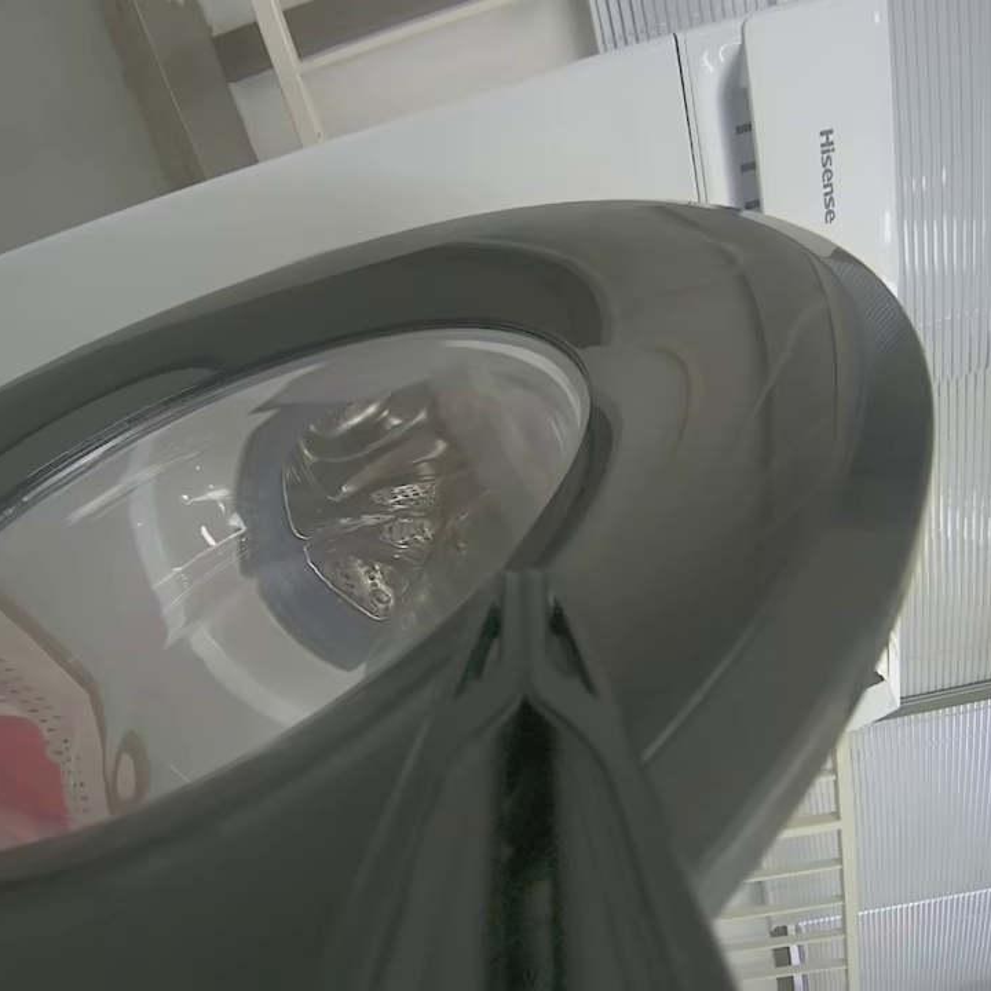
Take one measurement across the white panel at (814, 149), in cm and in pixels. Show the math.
True size ~ 8.3 cm
Edge pixels: (756, 153), (895, 144)
Apparent size = sqrt((895 - 756)**2 + (153 - 144)**2) = 139 px
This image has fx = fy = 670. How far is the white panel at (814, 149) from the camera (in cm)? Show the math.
Distance = focal length * true size / apparent size = 670 * 8.3 / 139 = 40.0 cm
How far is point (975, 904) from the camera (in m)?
2.038
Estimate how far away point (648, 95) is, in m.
0.367
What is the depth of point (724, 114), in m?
0.372
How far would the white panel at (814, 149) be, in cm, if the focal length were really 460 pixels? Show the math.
Distance = focal length * true size / apparent size = 460 * 8.3 / 139 = 27.5 cm
